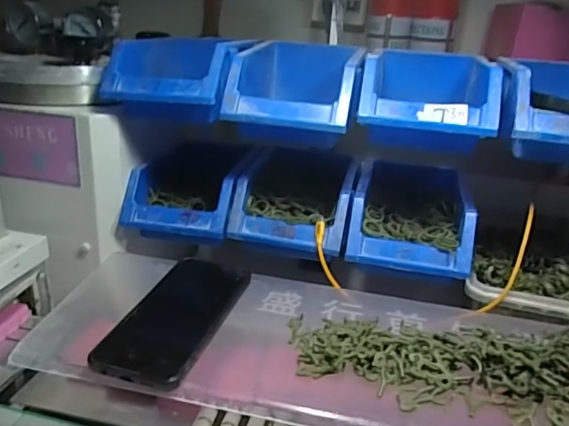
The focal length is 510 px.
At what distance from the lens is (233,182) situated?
0.55 m

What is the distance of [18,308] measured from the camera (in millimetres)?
585

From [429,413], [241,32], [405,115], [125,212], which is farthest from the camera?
[241,32]

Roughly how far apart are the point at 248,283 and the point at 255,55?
23.8cm

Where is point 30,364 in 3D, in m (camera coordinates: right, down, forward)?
(-0.203, 0.121, 0.409)

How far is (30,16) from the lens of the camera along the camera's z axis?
0.59m

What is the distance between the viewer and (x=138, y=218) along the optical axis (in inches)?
21.91

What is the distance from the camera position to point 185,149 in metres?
0.69

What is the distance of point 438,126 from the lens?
449mm

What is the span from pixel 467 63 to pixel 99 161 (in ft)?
1.37

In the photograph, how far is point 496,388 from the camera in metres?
0.38

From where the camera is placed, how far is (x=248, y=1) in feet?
2.79

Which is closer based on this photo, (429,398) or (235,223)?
(429,398)

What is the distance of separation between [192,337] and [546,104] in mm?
386

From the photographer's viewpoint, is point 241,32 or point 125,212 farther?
point 241,32

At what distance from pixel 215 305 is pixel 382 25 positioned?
504 millimetres

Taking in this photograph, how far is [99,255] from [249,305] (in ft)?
0.68

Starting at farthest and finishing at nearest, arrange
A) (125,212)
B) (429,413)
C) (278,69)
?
(278,69) → (125,212) → (429,413)

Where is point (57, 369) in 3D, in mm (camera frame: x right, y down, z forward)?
(-177, 122, 400)

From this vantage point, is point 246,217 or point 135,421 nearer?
point 135,421

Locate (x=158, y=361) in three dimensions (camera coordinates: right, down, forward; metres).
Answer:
(-0.095, 0.112, 0.386)

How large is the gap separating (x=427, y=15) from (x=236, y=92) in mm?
378

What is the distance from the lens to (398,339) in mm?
410
